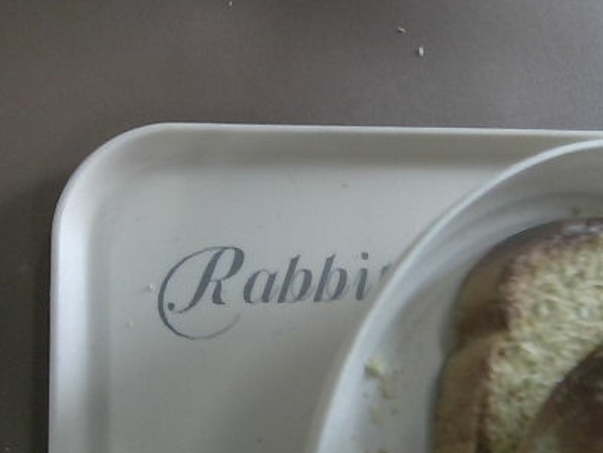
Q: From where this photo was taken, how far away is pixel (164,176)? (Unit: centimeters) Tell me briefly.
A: It's 21.7 cm away.
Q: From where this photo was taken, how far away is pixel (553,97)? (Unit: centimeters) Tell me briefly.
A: The camera is 26.4 cm from pixel (553,97).
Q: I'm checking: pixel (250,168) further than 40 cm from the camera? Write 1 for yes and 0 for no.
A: 0
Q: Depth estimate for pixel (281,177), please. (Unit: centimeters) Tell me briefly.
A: It's roughly 22.7 cm from the lens.
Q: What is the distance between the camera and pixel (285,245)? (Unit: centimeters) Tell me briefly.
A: Pixel (285,245) sits about 22.2 cm away.
